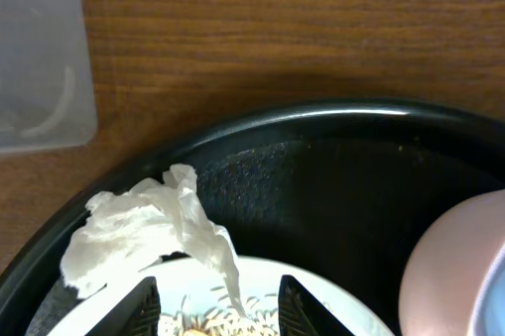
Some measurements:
Is the gripper going to be short of the shallow black tray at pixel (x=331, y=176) even after moving 4.9 centimetres in the direction it points?
Yes.
Move the end effector until it points at the shallow black tray — how far in each direction, sideways and vertical?
Right by 5.3 centimetres, up by 0.6 centimetres.
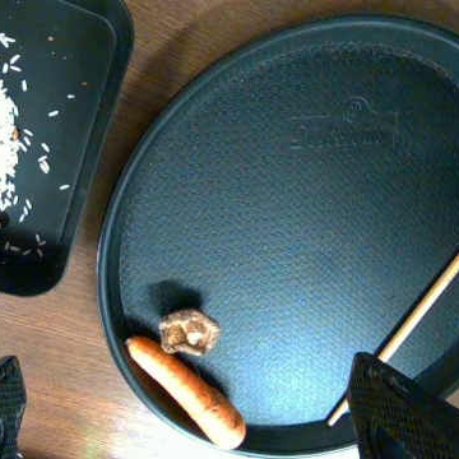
Is the gripper going to be short of the round tray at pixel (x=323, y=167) even after moving 40 centimetres in the direction it points?
No.
Move the end effector until it points at the carrot — how far in each direction, sideways and vertical?
Right by 1.4 centimetres, down by 19.7 centimetres.
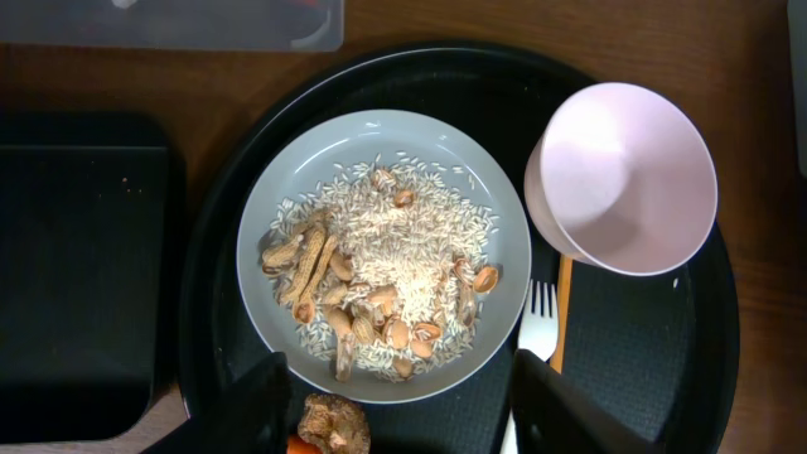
Is the gripper going to be short of the black tray at pixel (x=488, y=87) even after moving 40 centimetres in the direction it points?
No.
Move the end effector until it points at the plate at pixel (x=366, y=136) — how far in each direction, sideways and vertical?
Left by 2.6 centimetres, up by 0.4 centimetres.
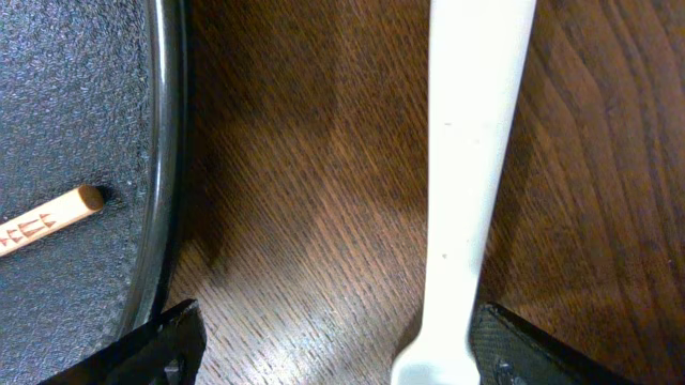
Move the end effector until it points at the stick — how far in each direction, sideways and vertical?
Left by 7.4 centimetres, up by 2.8 centimetres.
